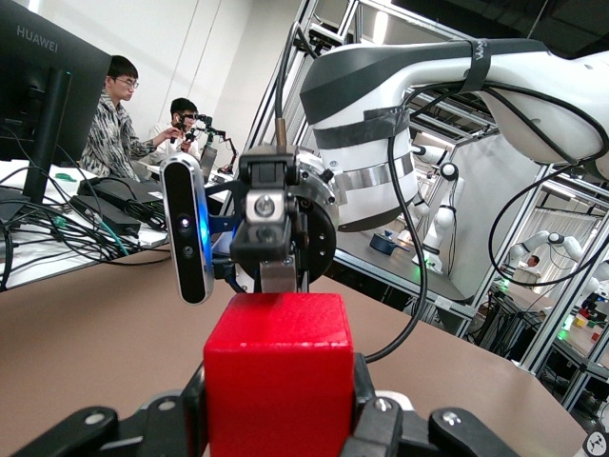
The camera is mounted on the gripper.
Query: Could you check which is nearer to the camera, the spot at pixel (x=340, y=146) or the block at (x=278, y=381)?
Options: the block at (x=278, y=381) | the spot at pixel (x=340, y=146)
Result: the block at (x=278, y=381)
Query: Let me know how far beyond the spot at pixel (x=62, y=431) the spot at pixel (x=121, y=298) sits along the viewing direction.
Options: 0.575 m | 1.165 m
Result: 0.575 m
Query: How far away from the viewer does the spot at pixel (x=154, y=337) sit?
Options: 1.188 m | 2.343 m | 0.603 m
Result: 0.603 m
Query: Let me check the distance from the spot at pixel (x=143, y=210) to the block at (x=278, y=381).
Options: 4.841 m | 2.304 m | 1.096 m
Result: 1.096 m
